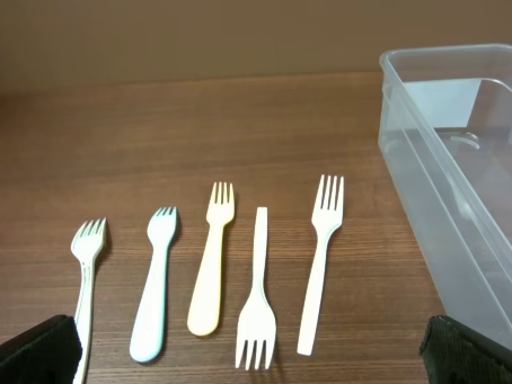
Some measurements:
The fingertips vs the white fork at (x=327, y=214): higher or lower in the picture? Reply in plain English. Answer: In the picture, the fingertips appear lower than the white fork at (x=327, y=214).
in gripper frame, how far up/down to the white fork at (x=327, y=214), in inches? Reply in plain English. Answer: You'd move 3.3 inches down.
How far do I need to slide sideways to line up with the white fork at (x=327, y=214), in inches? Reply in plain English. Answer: About 2.7 inches to the right.
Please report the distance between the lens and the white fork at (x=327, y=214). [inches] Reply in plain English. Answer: It's about 13.3 inches away.
